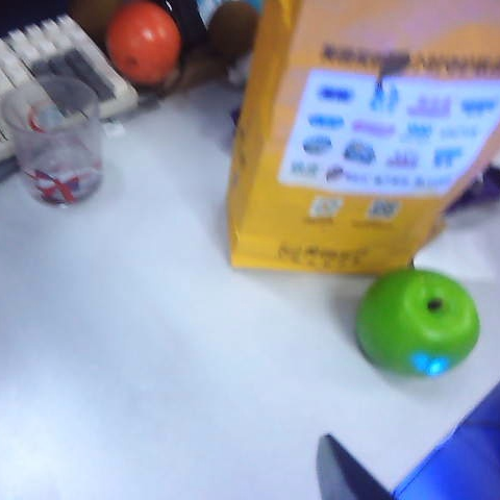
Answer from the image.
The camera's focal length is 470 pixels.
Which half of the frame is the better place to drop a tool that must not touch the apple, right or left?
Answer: left
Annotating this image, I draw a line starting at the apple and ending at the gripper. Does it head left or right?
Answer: left
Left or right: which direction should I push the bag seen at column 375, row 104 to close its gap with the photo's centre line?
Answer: left
